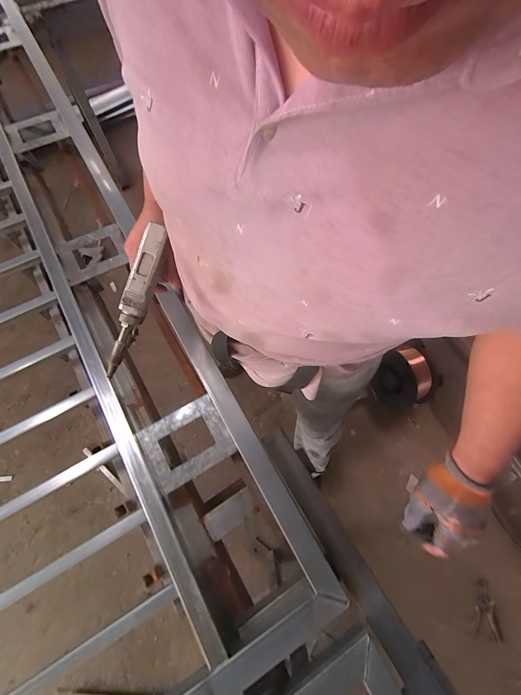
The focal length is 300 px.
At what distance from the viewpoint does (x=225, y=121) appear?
204mm

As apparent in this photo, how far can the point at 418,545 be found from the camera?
1162 mm

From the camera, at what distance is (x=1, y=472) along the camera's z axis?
122.6cm

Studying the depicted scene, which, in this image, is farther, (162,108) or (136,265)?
(136,265)

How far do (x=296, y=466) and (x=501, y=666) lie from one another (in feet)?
3.91

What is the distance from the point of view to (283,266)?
266mm

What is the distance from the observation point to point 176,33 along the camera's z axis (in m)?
0.19

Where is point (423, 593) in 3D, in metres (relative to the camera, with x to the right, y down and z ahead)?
(0.592, 0.890, 1.086)

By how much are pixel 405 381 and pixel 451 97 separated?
103.4 cm

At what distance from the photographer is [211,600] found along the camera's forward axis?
19.61 inches

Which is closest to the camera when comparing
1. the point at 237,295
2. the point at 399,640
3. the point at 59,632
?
the point at 237,295

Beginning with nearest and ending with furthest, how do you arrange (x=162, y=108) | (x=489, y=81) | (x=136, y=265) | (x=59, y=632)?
(x=489, y=81) < (x=162, y=108) < (x=136, y=265) < (x=59, y=632)

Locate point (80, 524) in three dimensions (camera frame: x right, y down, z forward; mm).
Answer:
(-708, 698, 1180)

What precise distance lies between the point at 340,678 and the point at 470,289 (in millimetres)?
551

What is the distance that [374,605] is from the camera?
0.50 meters

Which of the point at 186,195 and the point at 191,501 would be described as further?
the point at 191,501

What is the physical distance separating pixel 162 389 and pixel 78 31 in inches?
63.38

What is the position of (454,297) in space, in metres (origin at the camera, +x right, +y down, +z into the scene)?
(0.148, -0.038, 0.229)

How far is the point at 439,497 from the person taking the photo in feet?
1.35

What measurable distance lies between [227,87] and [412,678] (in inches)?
30.51

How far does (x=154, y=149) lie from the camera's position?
270 millimetres

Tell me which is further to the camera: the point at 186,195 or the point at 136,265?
the point at 136,265

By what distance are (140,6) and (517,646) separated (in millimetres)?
1797
